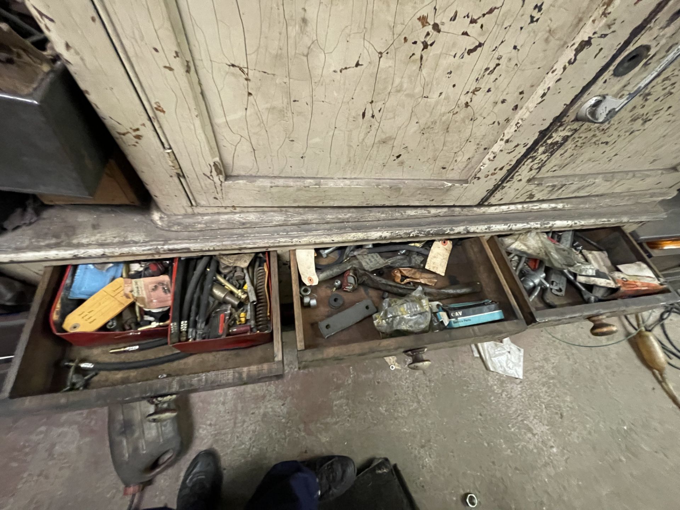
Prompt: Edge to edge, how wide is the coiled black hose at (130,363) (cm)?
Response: 1.2 cm.

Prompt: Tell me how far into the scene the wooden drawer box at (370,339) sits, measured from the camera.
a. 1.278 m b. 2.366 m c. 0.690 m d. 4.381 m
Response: c.

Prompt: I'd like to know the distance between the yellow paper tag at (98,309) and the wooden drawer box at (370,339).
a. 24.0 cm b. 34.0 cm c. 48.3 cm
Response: c.

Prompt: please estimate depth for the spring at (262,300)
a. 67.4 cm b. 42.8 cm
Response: a.

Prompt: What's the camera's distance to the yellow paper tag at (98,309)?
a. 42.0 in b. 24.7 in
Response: b.

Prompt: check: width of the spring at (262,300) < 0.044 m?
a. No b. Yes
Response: b.

